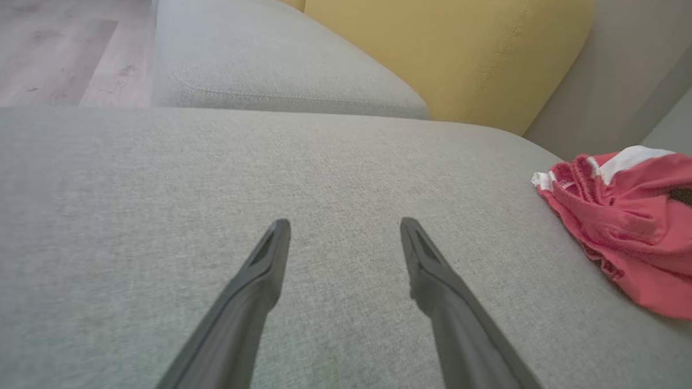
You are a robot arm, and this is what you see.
**Let me know how far beyond the spot at pixel column 118, row 302 the spot at pixel column 64, row 30 sits along the viewing direction. Report lengths in inches. Reply in plain English.**
The spot at pixel column 64, row 30 is more remote from the camera than the spot at pixel column 118, row 302 by 48.3 inches.

**camera to the spot at pixel column 535, row 275 distance pls
Report lengths in inches. Reply in plain English.**
In camera coordinates, the spot at pixel column 535, row 275 has a depth of 7.9 inches.

**Checking: how far is the spot at pixel column 35, row 312 from my camera right now? Report lengths in inches. Reply in plain English.**
The distance between the camera and the spot at pixel column 35, row 312 comes out to 4.0 inches.

**What distance is the spot at pixel column 466, row 310 from the camera at? Report lengths in inches. Reply in plain English.**
The distance between the camera and the spot at pixel column 466, row 310 comes out to 2.6 inches.

